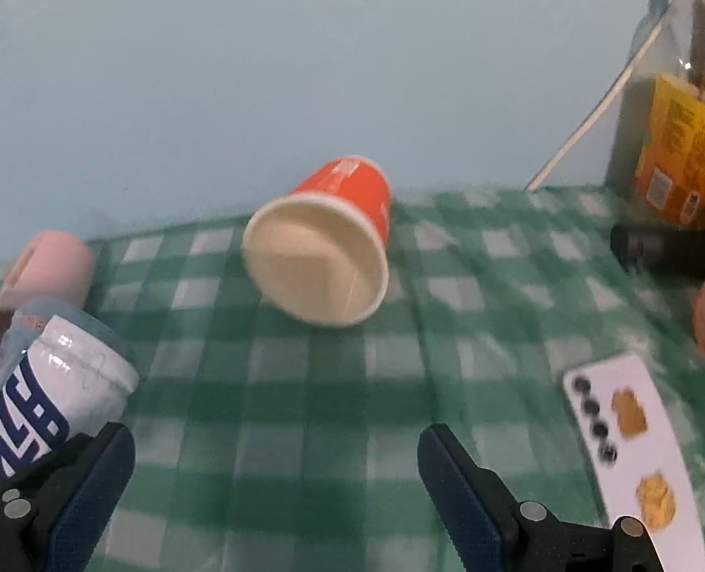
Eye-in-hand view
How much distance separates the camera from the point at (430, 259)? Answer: approx. 28.3 cm
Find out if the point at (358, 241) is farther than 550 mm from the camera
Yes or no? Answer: no
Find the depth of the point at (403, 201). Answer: approx. 33.4 cm
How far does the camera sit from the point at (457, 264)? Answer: approx. 27.7 cm
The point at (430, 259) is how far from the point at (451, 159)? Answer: approx. 10.2 cm
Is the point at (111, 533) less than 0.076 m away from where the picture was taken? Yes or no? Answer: no
